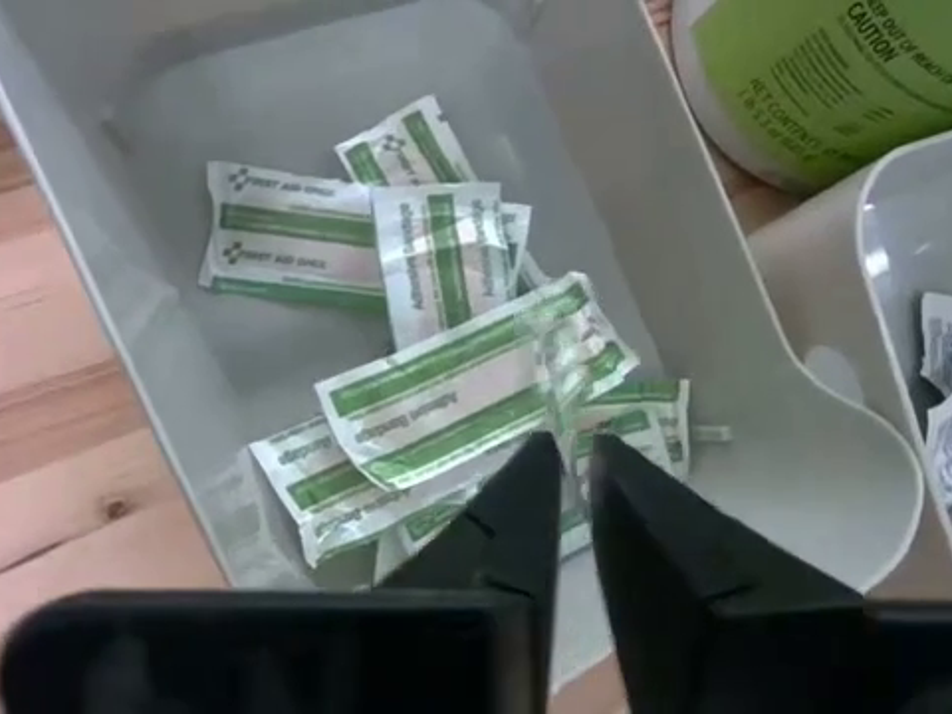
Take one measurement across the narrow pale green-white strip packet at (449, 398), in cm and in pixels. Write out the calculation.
Real size ~ 7.9 cm
Endpoints: (342, 445), (612, 328)
Size in pixels = sqrt((612 - 342)**2 + (445 - 328)**2) = 294 px
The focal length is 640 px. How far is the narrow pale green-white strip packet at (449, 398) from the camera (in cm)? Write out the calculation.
Distance from the camera = focal length * real size / size in pixels = 640 * 7.9 / 294 = 17.2 cm
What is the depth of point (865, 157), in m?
0.199
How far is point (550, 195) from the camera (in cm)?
20.6
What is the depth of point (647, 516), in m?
0.075
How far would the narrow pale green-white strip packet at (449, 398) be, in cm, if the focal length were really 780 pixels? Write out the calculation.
Distance from the camera = focal length * real size / size in pixels = 780 * 7.9 / 294 = 21.0 cm
